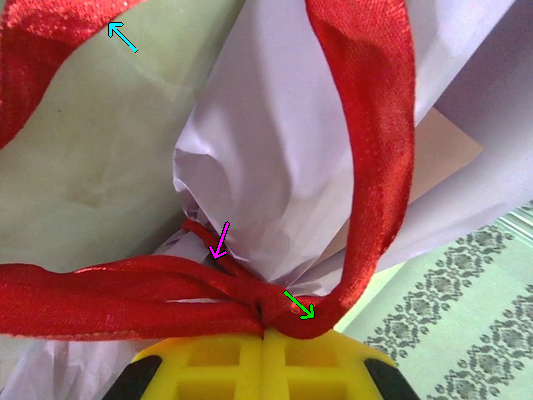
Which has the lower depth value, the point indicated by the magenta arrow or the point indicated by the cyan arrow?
the point indicated by the cyan arrow
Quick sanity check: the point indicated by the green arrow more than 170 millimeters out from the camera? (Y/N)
N
